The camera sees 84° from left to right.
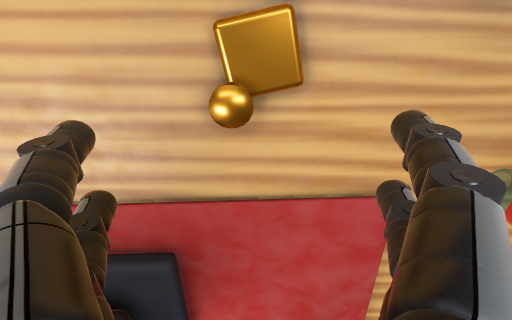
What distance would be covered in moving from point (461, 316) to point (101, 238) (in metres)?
0.119

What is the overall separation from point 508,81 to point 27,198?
1.569 ft

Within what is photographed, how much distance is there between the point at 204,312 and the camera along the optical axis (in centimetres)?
53.1

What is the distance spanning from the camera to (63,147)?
9.9 centimetres

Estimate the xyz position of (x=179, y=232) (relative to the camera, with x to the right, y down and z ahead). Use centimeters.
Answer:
(-11.8, 11.2, 43.6)

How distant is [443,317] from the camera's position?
0.042 m

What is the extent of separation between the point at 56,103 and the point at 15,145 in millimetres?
91

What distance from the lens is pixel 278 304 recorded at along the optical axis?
1.726 ft

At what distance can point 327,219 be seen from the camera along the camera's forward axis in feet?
1.421

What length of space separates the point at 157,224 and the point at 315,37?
1.108ft

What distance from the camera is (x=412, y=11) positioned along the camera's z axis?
0.312m

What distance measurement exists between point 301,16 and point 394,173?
25.4 centimetres

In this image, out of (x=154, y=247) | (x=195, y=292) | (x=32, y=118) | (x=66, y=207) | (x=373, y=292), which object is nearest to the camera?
(x=66, y=207)

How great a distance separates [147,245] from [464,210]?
0.459 meters

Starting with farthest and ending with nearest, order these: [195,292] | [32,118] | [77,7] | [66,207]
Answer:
1. [195,292]
2. [32,118]
3. [77,7]
4. [66,207]

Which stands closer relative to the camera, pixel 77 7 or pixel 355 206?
pixel 77 7

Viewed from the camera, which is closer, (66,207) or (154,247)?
(66,207)

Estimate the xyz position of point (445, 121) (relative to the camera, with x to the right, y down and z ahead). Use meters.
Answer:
(0.251, -0.051, 0.375)

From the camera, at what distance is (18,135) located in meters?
0.366

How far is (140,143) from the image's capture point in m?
0.377

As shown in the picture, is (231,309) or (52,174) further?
(231,309)

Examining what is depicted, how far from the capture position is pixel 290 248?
1.507 ft

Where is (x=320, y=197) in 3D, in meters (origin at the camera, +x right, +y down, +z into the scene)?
(0.097, 0.057, 0.428)
